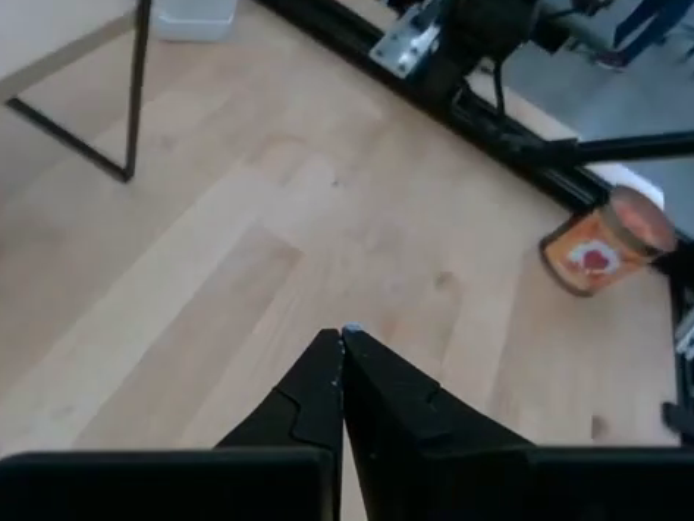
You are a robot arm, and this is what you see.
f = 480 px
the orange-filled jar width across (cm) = 6.8
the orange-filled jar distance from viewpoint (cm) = 43.6
